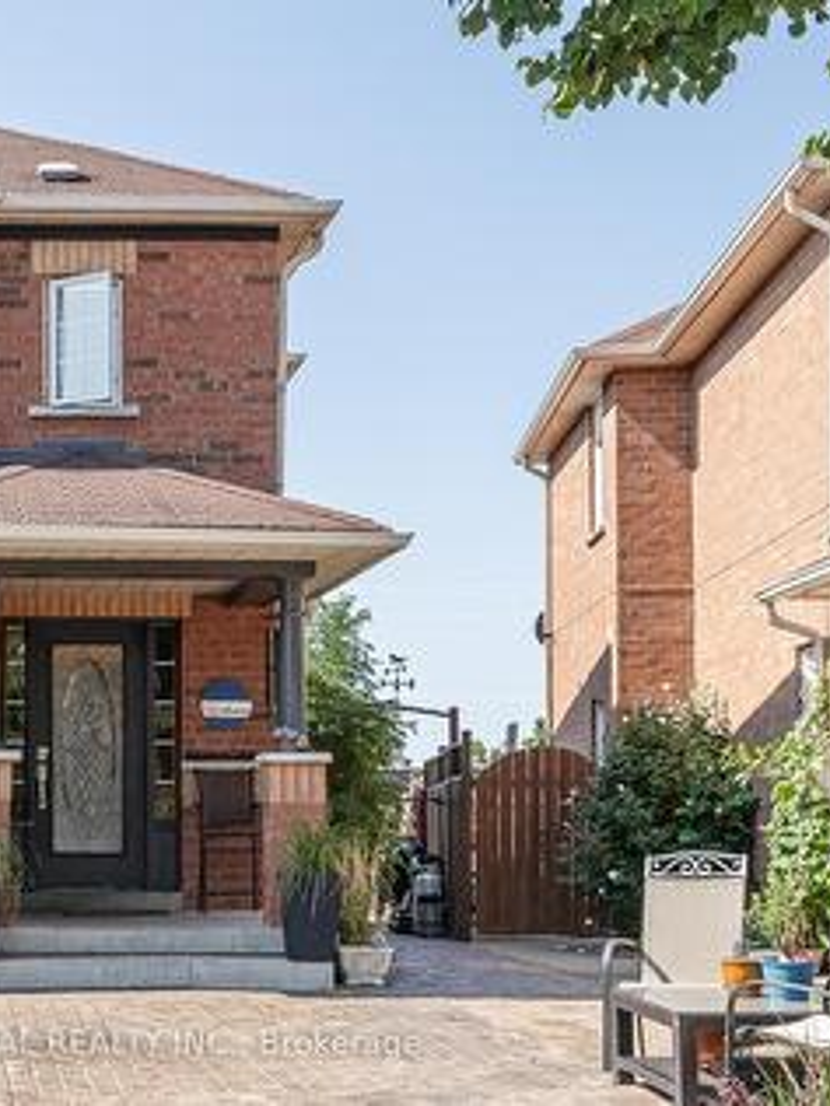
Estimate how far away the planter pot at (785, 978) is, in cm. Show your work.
Edges: (762, 977), (815, 977)
True span ≈ 25.0 cm
Apparent span = 815 - 762 = 53 px
Focal length ≈ 2410 px
Depth = focal length · true span / apparent span = 2410 · 25.0 / 53 = 1136.8 cm
